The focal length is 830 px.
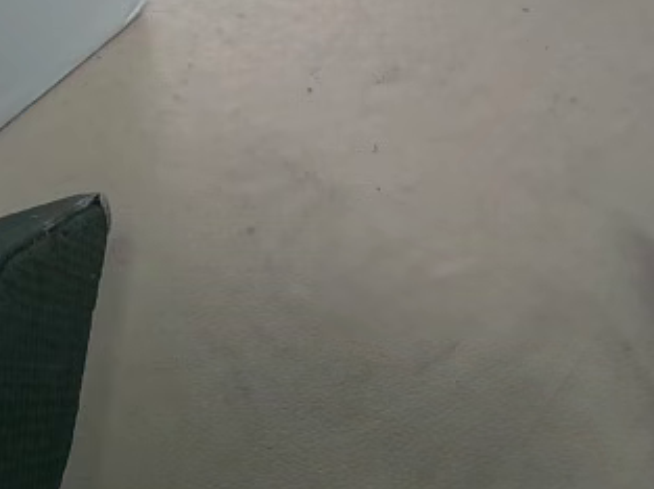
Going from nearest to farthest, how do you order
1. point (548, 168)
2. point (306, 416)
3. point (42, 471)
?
point (42, 471), point (306, 416), point (548, 168)

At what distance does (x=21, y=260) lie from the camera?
7.7 cm

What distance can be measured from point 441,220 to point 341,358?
0.026 m

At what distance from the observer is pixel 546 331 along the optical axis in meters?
0.107

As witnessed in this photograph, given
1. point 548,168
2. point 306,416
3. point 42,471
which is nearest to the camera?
point 42,471

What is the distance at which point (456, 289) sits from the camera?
11.1 centimetres

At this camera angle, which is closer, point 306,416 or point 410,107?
point 306,416

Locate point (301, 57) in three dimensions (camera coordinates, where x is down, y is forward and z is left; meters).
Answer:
(-0.032, 0.137, 0.004)

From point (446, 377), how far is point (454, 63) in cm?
5.7

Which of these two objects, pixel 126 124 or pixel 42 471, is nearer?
pixel 42 471

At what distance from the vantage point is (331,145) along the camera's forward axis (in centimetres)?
12.5

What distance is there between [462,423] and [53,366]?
47 millimetres

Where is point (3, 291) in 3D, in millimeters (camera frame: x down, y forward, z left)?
(4, 72, 28)

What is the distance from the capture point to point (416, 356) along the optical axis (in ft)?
0.344

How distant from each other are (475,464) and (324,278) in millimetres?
30

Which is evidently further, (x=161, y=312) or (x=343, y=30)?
(x=343, y=30)

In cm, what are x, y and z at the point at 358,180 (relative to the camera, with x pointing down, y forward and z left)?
(-1.0, 12.1, -0.4)

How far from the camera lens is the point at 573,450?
99 mm

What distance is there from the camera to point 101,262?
4.19 inches

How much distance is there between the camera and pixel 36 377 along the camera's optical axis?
79 millimetres

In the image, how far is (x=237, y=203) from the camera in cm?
11.8
